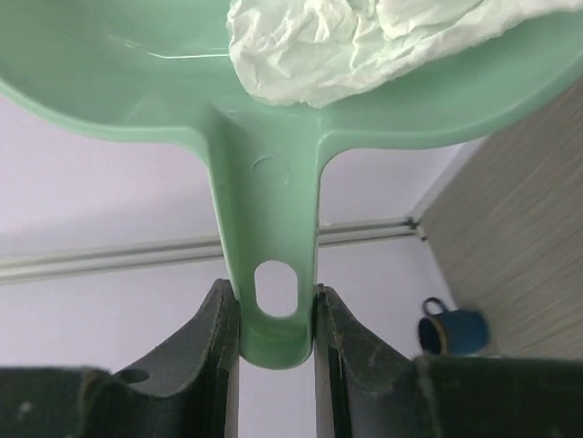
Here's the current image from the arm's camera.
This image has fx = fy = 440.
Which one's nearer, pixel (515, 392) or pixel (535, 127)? That's pixel (515, 392).
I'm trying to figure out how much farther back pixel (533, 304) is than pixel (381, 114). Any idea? It's 41.7 centimetres farther away.
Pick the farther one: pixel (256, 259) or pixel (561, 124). Pixel (561, 124) is the more distant one.
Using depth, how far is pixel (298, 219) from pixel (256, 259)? Best guess: 1.7 centimetres.
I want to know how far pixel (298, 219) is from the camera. Pixel (298, 219) sits about 11.4 centimetres away.
